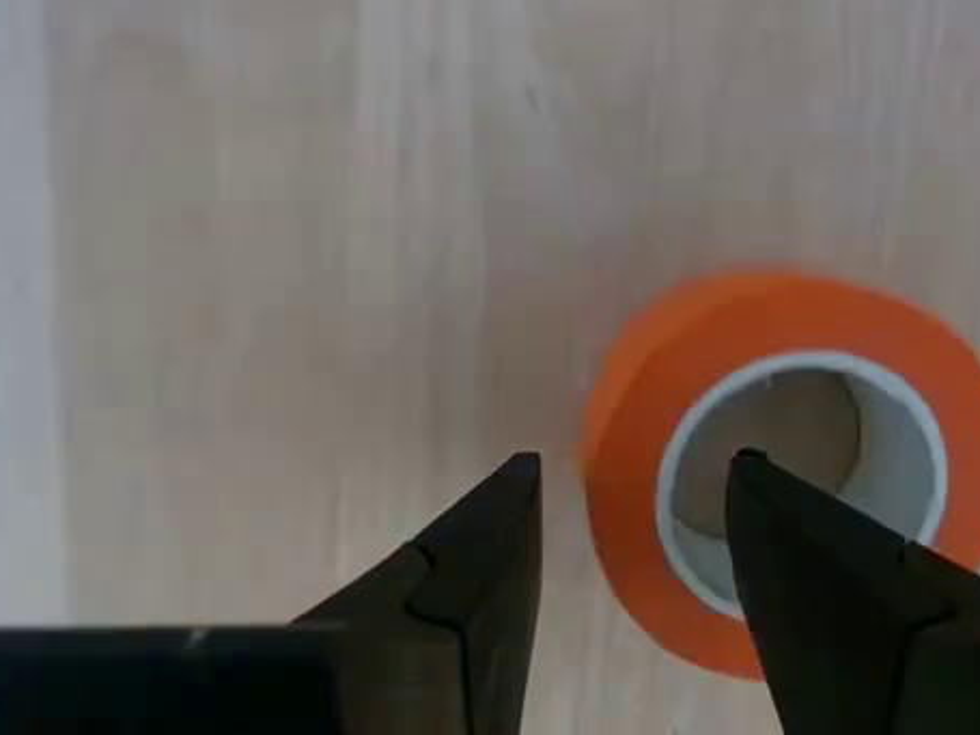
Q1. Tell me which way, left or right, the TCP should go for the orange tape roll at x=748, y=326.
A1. Pretty sure it's right.

